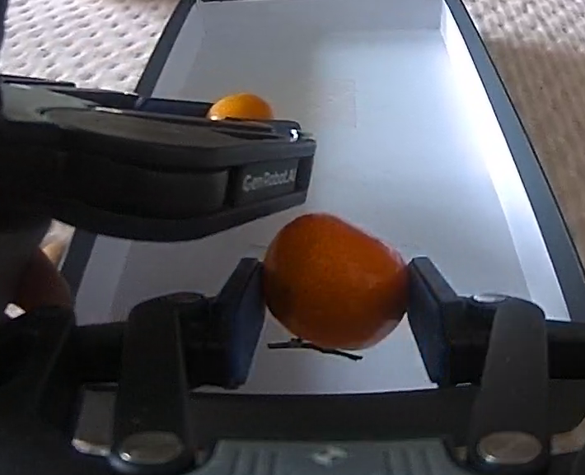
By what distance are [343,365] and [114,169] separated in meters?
0.13

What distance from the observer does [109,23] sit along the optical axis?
1.428 ft

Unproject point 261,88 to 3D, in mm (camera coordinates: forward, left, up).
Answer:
(347, 18, 86)

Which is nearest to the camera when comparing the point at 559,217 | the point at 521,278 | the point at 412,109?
the point at 559,217

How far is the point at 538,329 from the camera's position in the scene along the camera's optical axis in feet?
0.28

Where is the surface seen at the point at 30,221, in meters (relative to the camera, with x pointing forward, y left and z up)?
(0.111, 0.051, 0.002)

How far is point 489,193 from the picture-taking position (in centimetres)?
27.5

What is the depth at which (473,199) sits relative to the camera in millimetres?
272

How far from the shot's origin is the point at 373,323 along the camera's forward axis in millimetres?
125

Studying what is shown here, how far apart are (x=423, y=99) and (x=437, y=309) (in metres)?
0.25

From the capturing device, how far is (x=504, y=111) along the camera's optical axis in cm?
25.9

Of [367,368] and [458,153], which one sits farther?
[458,153]

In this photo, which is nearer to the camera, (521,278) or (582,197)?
(521,278)

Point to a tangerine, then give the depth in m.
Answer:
(335, 292), 0.122 m

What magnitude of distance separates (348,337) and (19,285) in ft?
0.30

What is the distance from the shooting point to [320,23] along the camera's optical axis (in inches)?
15.28

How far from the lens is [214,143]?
12.7cm

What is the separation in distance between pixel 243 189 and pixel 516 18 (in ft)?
1.18
